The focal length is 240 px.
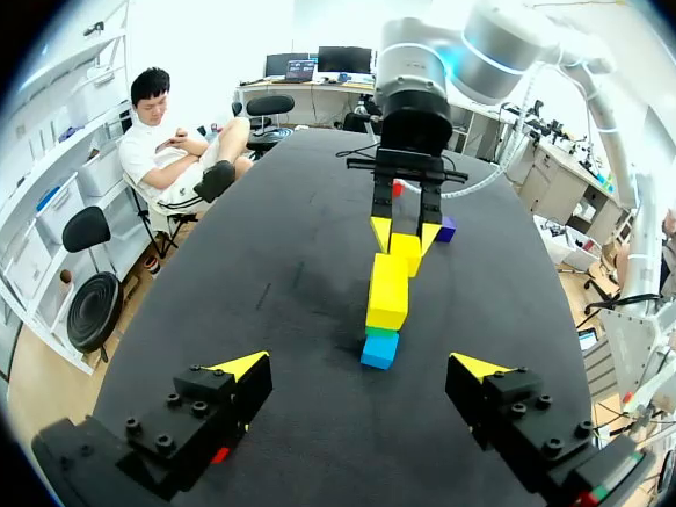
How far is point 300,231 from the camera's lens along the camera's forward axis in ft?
1.24

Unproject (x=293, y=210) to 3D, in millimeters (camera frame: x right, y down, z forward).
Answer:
(-77, -74, 415)

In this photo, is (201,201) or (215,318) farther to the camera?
(201,201)

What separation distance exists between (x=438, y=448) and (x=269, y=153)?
675 mm

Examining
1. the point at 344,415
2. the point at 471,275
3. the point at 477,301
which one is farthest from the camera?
the point at 471,275

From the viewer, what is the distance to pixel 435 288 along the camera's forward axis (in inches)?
12.19

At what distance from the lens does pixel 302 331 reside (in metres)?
0.26

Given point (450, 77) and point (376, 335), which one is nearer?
point (376, 335)

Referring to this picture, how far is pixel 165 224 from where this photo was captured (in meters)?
1.03

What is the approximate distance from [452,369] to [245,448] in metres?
0.21

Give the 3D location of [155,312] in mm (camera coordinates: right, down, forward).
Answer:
(-253, 76, 261)

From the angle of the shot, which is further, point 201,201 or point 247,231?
point 201,201

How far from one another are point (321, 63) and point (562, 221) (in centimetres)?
298.6

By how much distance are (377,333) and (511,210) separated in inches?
19.09

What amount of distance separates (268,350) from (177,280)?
0.595ft

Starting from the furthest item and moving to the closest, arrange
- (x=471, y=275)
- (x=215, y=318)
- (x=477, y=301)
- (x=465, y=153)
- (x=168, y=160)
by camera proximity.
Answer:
(x=465, y=153) > (x=168, y=160) > (x=471, y=275) > (x=477, y=301) > (x=215, y=318)

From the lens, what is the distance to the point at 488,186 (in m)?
0.54

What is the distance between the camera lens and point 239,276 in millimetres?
312

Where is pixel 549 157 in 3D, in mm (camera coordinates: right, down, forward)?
(1646, -812, 1284)

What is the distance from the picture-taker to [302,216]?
0.40 metres

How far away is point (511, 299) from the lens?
0.969 feet

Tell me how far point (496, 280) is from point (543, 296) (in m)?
0.10

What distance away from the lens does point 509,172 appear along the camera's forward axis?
6.786ft
